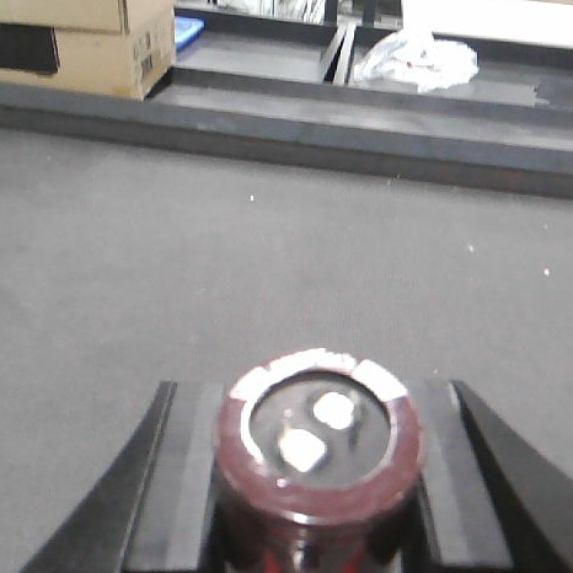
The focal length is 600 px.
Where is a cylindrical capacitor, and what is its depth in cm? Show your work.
Location: (317, 434)
Endpoints: (217, 462), (422, 462)
Span in pixels = 422 − 217 = 205 px
True span ≈ 2.8 cm
Depth = focal length × true span / span in pixels = 600 × 2.8 / 205 = 8.2 cm
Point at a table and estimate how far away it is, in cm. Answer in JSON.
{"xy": [102, 267], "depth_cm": 69.1}
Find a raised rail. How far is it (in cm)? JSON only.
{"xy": [410, 138], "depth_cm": 88.3}
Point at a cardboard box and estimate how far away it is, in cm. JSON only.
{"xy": [41, 41], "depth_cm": 88.9}
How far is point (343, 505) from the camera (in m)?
0.08
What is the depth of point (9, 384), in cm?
54.0
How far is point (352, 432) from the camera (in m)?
0.09
